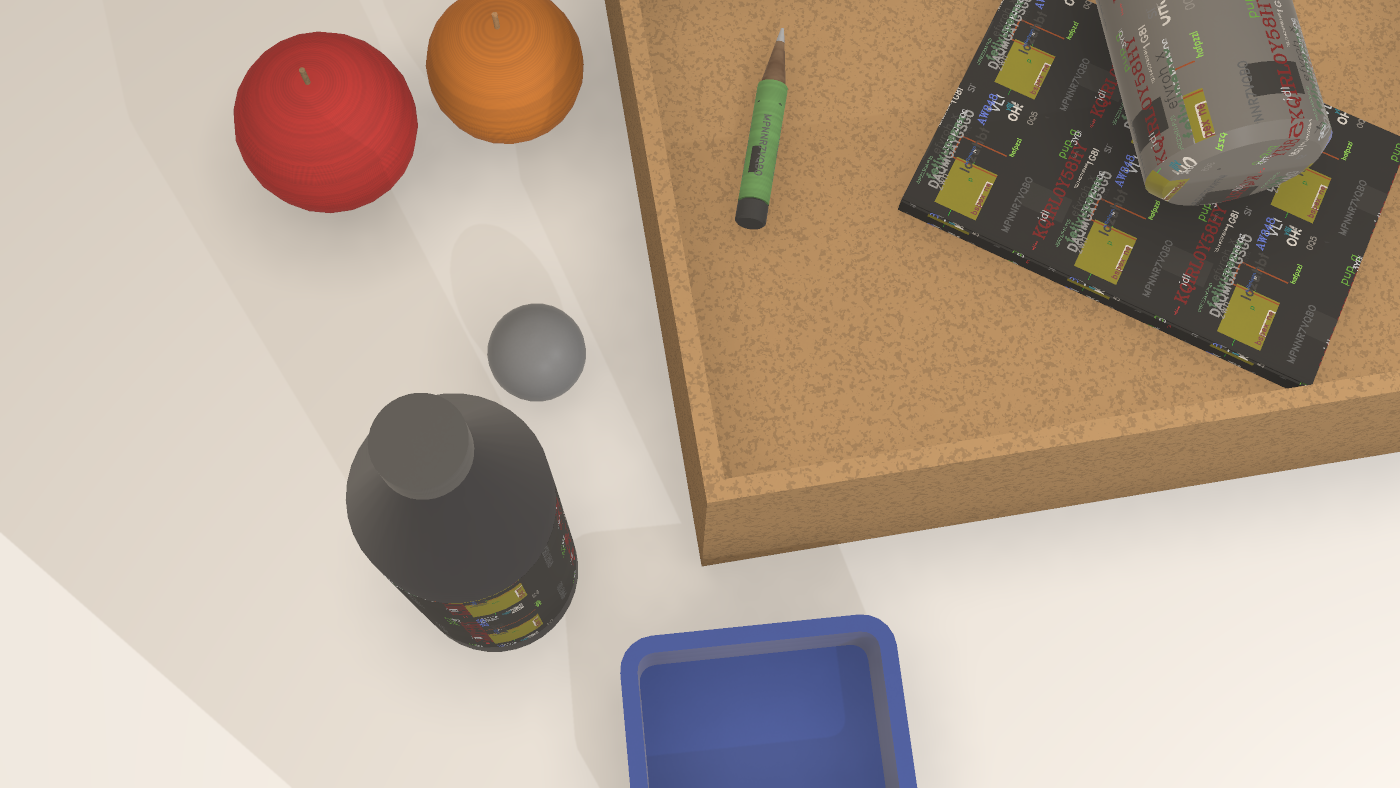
| depth difference (the marker @ (763,142) farther than the bottle @ (464,518)) (centimetres) | 22 |
| camera range to the ball @ (536,352) (centimetres) | 63 |
| point (855,105) observed depth (centimetres) | 71 |
| point (792,639) distance from lens (centimetres) | 60 |
| depth to point (737,411) (centimetres) | 67 |
